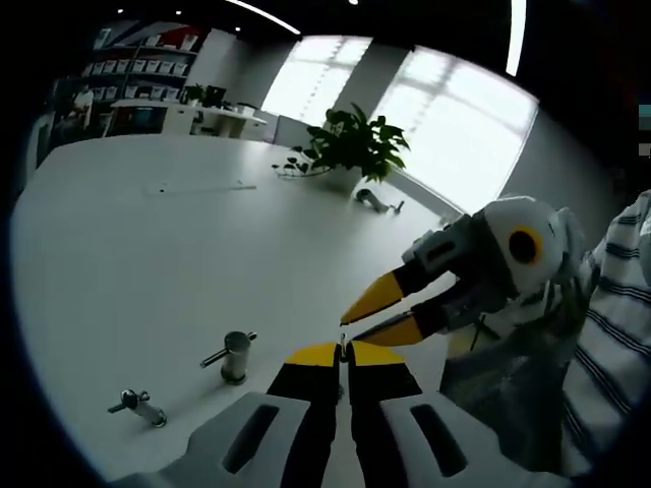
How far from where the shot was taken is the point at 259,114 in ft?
10.752

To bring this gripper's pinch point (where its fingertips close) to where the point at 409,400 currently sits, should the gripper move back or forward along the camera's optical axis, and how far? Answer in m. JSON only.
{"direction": "back", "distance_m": 0.060}

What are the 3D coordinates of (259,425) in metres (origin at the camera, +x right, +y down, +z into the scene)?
(-0.024, 0.053, 0.045)

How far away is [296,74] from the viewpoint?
2.793 meters

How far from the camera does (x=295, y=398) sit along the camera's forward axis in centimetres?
6.2

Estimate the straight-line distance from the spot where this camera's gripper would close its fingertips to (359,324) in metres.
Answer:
0.184

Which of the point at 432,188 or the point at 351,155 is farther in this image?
the point at 432,188

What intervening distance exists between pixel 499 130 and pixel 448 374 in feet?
8.326

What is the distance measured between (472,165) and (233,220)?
7.855ft

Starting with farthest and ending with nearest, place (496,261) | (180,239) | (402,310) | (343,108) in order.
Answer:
(343,108)
(402,310)
(180,239)
(496,261)

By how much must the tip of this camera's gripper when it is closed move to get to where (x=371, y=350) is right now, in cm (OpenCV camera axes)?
(1.2, -0.8, -1.7)

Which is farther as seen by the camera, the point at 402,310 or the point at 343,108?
the point at 343,108

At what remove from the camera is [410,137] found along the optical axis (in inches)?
85.27

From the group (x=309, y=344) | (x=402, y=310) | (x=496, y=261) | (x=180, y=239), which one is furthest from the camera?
(x=402, y=310)

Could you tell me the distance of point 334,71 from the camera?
2.459 meters

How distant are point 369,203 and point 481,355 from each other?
746 mm

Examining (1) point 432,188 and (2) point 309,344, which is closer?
(2) point 309,344

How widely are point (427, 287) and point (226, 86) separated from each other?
564.2 cm

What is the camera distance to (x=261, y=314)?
233 millimetres

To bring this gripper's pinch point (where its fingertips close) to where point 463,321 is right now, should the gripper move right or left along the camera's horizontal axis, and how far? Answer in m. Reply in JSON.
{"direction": "right", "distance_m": 0.089}

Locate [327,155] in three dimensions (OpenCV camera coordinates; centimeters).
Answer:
(-4.8, -35.3, 75.3)

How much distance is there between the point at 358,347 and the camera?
104mm

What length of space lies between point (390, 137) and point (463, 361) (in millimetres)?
771

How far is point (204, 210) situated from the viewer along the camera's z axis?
33.9cm

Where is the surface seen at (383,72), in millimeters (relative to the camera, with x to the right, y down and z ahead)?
(563, -2261, 2025)

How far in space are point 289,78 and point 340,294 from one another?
4126 millimetres

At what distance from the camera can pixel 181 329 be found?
0.163 meters
